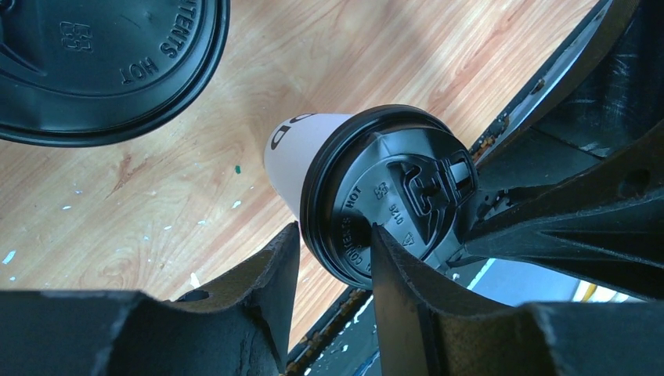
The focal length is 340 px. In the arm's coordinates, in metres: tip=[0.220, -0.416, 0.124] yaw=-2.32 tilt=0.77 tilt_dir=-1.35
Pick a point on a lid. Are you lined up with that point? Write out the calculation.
Lid: at (393, 175)
Spot straight below the gripper: (334, 231)
Offset right in the picture ≈ 0.024 m
Offset up in the picture ≈ 0.024 m
Picture right, in the arm's axes = (cos(yaw), sin(yaw)) = (cos(-2.32), sin(-2.32)) = (-0.681, -0.732)
Picture up, in the arm's axes = (-sin(yaw), cos(yaw)) = (0.732, -0.681)
Move = offset right * picture right + offset up * picture up = 0.024 * (-0.681, -0.732) + 0.024 * (0.732, -0.681) = (0.001, -0.034) m
Goal = tip + move = (0.220, -0.416) + (0.001, -0.034) = (0.221, -0.450) m
Distance to move = sqrt(0.001^2 + (-0.034)^2) = 0.034 m
Lined up (within 0.02 m)? 0.034 >= 0.02, so no
